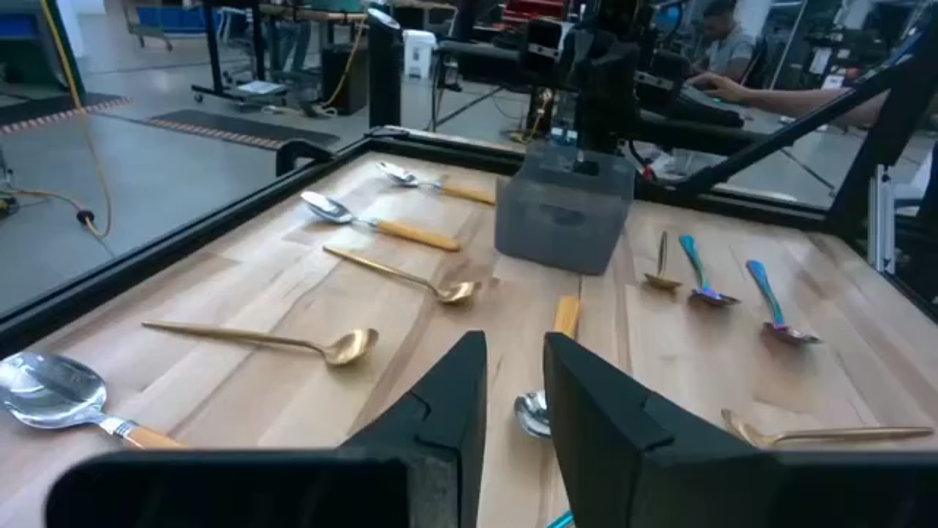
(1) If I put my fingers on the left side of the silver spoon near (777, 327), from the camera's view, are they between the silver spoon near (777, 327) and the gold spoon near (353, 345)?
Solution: yes
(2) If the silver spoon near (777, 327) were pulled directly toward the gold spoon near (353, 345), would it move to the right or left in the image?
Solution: left
